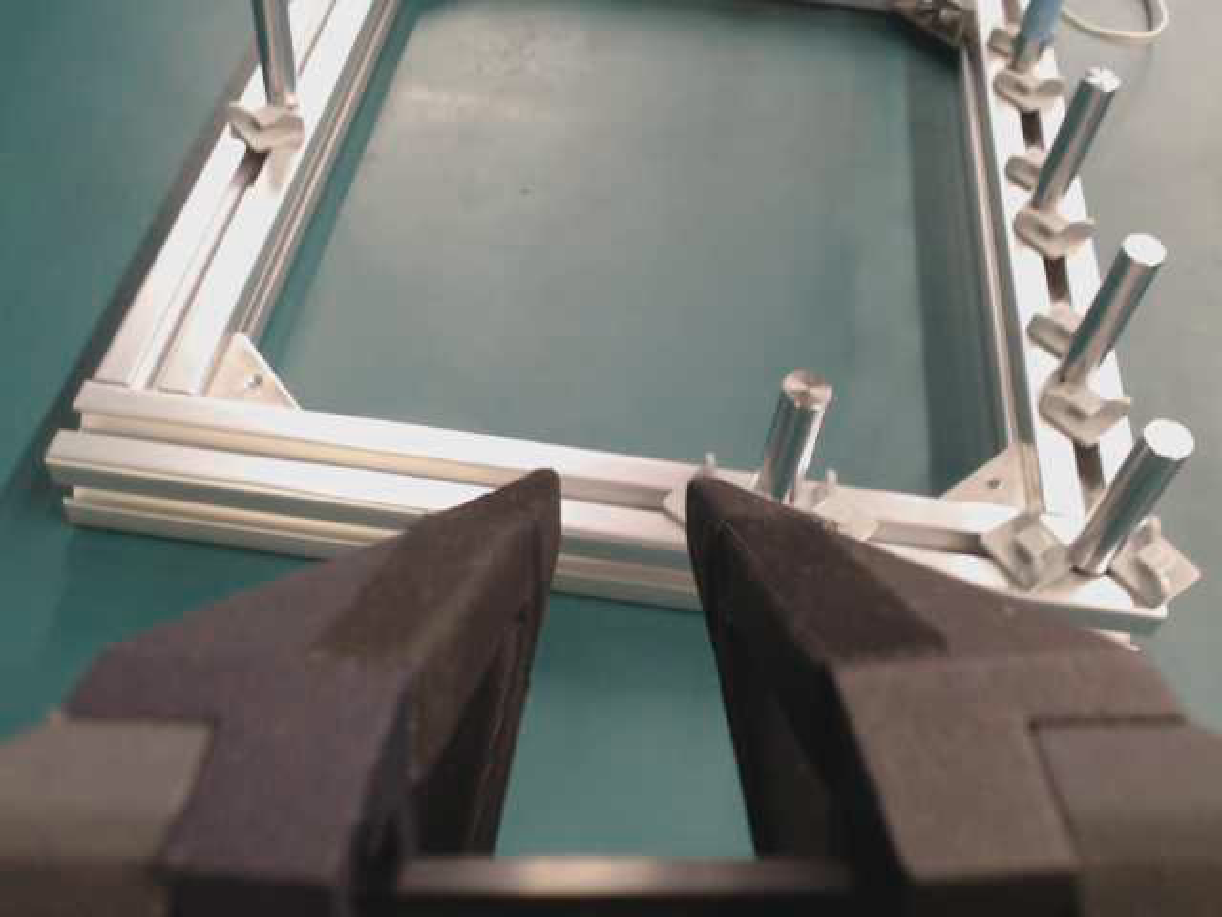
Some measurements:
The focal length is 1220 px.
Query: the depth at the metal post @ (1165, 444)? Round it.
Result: 29 cm
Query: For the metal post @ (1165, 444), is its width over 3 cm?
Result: No
